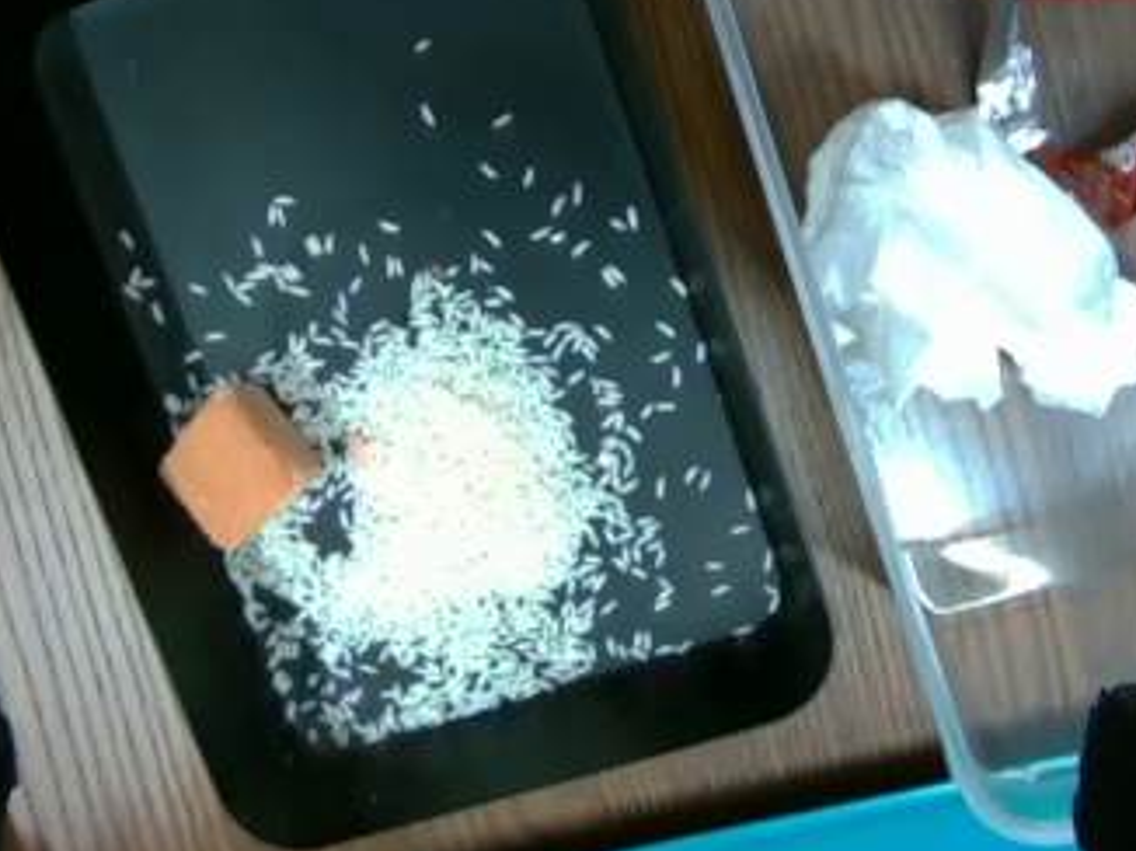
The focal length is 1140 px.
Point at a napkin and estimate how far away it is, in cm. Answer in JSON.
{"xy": [980, 291], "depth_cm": 27.8}
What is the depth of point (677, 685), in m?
0.347
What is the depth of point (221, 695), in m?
0.346
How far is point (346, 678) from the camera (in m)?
0.362
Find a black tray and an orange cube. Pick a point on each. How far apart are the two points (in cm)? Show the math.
Black tray: at (95, 15), depth ≈ 33.8 cm
Orange cube: at (235, 462), depth ≈ 33.2 cm
Difference across the image ≈ 14.0 cm
Depth difference = 33.8 - 33.2 = 0.6 cm
Total distance = sqrt(difference across the image^2 + depth difference^2) = sqrt(14.0^2 + 0.6^2) = 14.0 cm
